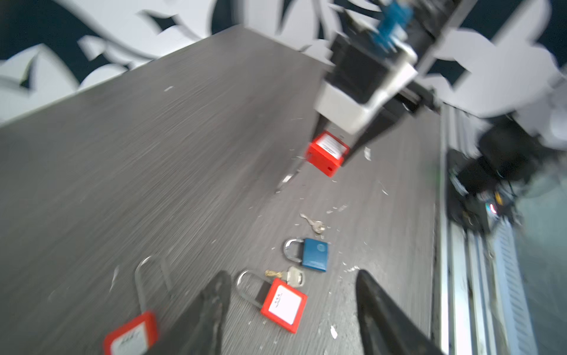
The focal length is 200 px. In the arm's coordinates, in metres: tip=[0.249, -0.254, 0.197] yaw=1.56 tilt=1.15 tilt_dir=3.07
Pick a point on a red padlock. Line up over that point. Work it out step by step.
Red padlock: pixel (282, 307)
Spot straight below the gripper: (268, 317)
Offset right in the image ≈ 0.016 m
Offset up in the image ≈ 0.009 m
Image right, in the arm's axes = (cos(yaw), sin(yaw)) = (cos(1.56), sin(1.56)) = (0.011, 1.000)
Image up, in the arm's axes = (-sin(yaw), cos(yaw)) = (-1.000, 0.011)
Move = offset right × image right + offset up × image up = 0.016 × (0.011, 1.000) + 0.009 × (-1.000, 0.011) = (-0.009, 0.016) m
Target = tip + move = (0.249, -0.254) + (-0.009, 0.016) = (0.240, -0.238) m
Distance to move = √((-0.009)² + 0.016²) = 0.018 m
Lined up to begin with (within 0.02 m)? 0.018 < 0.02, so yes
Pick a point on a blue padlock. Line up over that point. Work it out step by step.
Blue padlock: pixel (316, 248)
Spot straight below the gripper: (268, 317)
Offset right in the image ≈ 0.063 m
Offset up in the image ≈ 0.076 m
Image right, in the arm's axes = (cos(yaw), sin(yaw)) = (cos(1.56), sin(1.56)) = (0.011, 1.000)
Image up, in the arm's axes = (-sin(yaw), cos(yaw)) = (-1.000, 0.011)
Move = offset right × image right + offset up × image up = 0.063 × (0.011, 1.000) + 0.076 × (-1.000, 0.011) = (-0.075, 0.064) m
Target = tip + move = (0.249, -0.254) + (-0.075, 0.064) = (0.174, -0.190) m
Distance to move = √((-0.075)² + 0.064²) = 0.099 m
Lined up to begin with (within 0.02 m)? 0.099 ≥ 0.02, so no
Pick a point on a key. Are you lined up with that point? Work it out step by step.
Key: pixel (317, 226)
Spot straight below the gripper: (268, 317)
Offset right in the image ≈ 0.073 m
Offset up in the image ≈ 0.114 m
Image right, in the arm's axes = (cos(yaw), sin(yaw)) = (cos(1.56), sin(1.56)) = (0.011, 1.000)
Image up, in the arm's axes = (-sin(yaw), cos(yaw)) = (-1.000, 0.011)
Move = offset right × image right + offset up × image up = 0.073 × (0.011, 1.000) + 0.114 × (-1.000, 0.011) = (-0.113, 0.074) m
Target = tip + move = (0.249, -0.254) + (-0.113, 0.074) = (0.136, -0.180) m
Distance to move = √((-0.113)² + 0.074²) = 0.135 m
Lined up (within 0.02 m)? 0.135 ≥ 0.02, so no
